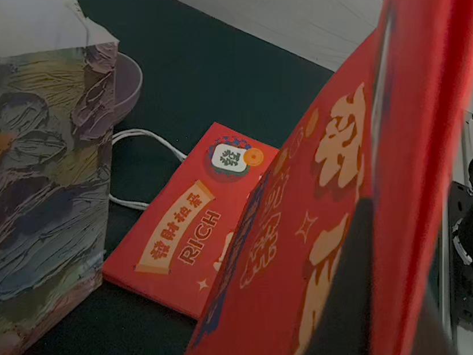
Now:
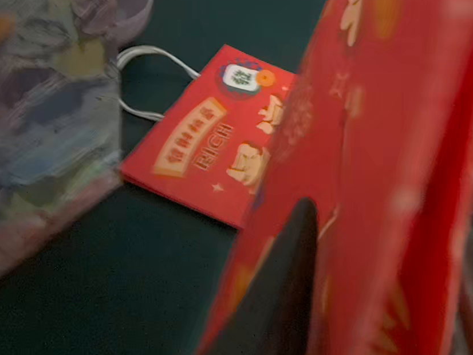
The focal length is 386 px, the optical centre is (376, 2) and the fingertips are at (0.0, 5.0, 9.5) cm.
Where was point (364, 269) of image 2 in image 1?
out of view
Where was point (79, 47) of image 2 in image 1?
[74, 154]
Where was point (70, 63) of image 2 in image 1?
[64, 171]
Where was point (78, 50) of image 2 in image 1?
[73, 158]
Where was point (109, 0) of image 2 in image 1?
[108, 108]
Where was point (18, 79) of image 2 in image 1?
[11, 193]
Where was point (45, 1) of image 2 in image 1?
[46, 115]
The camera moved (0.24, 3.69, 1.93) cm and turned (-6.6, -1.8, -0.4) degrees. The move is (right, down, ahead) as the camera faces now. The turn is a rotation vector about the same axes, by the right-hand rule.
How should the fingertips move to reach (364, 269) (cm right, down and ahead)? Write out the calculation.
Match in image 1: out of view, so can't triangulate
Depth ≈ 6.7 cm
Right of the camera ≈ -0.2 cm
Down from the camera ≈ 4.4 cm
Offset = (right, down, depth) - fingertips = (-0.2, 4.4, 6.7) - (0.0, 5.0, 9.5) = (-0.2, -0.6, -2.8) cm
Between the fingers? no
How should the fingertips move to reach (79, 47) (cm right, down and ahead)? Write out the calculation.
Match in image 1: (74, 154)
Lens distortion: small, but non-square pixels can throw off triangulation
Depth ≈ 26.1 cm
Right of the camera ≈ -20.2 cm
Down from the camera ≈ 2.9 cm
Offset = (right, down, depth) - fingertips = (-20.2, 2.9, 26.1) - (0.0, 5.0, 9.5) = (-20.2, -2.1, 16.6) cm
Between the fingers? no
